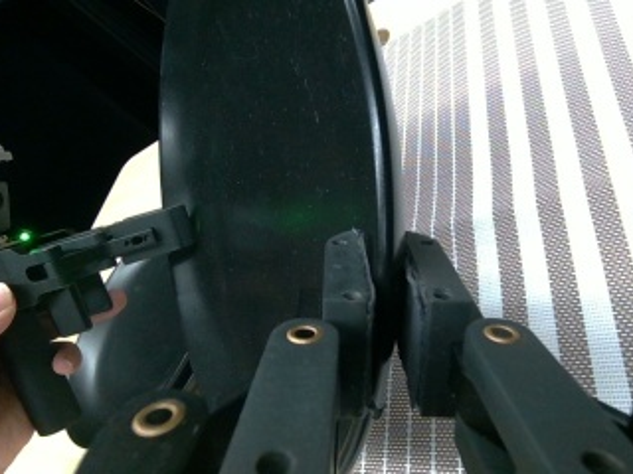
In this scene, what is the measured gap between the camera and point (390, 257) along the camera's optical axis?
8.6 cm

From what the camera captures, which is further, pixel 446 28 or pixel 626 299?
pixel 446 28

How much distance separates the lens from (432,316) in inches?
2.87

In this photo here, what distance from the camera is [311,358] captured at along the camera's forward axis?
0.211 ft

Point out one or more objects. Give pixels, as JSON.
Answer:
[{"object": "handle sits", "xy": [378, 305]}]

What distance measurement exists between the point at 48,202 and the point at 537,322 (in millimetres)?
1629

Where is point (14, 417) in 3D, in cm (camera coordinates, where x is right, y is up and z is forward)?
(-17.0, -10.3, 25.2)

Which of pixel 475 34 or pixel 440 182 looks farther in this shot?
pixel 475 34

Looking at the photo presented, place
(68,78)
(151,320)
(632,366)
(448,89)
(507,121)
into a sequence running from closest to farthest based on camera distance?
(632,366), (507,121), (448,89), (151,320), (68,78)

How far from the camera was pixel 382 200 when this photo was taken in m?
0.085

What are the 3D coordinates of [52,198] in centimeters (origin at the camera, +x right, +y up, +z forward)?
(-88.2, 12.9, 148.6)

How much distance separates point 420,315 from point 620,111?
20.7cm

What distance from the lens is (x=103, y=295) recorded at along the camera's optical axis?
26.4cm

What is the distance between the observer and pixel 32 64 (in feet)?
4.875

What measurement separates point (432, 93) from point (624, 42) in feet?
0.402

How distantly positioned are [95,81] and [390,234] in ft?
6.138

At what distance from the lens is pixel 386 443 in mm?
208

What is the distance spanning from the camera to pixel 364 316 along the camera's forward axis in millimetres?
75
